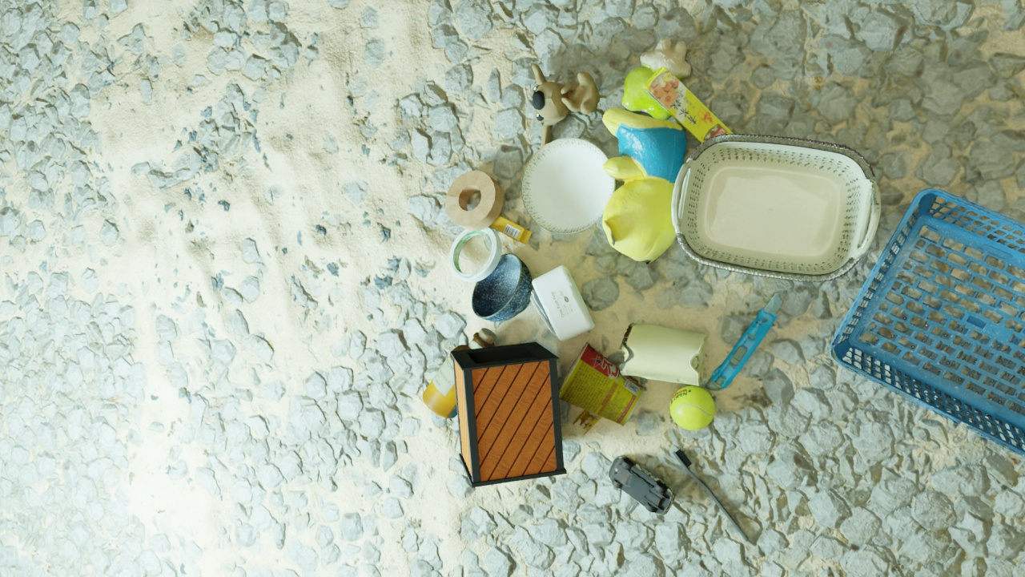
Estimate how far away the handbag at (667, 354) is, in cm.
107.5
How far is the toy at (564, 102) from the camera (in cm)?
111.4
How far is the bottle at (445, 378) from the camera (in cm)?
120.2
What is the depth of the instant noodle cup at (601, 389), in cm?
112.2
